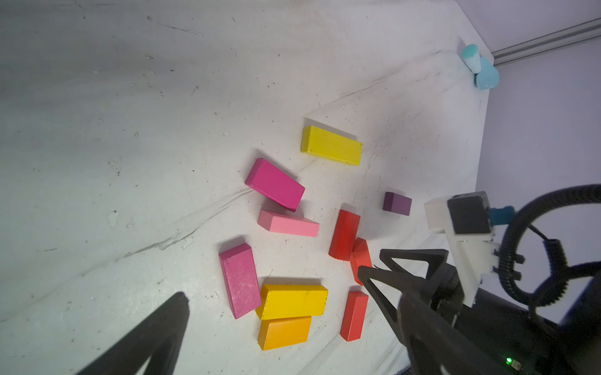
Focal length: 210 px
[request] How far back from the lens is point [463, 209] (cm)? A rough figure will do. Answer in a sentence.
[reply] Point [463, 209] sits 19 cm from the camera.
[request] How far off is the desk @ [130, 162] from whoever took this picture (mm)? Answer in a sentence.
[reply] Measured from the camera, the desk @ [130, 162] is 160 mm away.
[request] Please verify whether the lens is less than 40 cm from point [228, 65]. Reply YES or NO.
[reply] YES
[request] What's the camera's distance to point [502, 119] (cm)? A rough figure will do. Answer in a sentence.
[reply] Seen from the camera, point [502, 119] lies at a depth of 58 cm.
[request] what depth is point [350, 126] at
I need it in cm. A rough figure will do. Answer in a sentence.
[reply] The z-distance from the camera to point [350, 126] is 29 cm.
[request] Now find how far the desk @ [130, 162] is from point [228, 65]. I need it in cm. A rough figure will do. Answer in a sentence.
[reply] The distance separating point [228, 65] and the desk @ [130, 162] is roughly 11 cm.
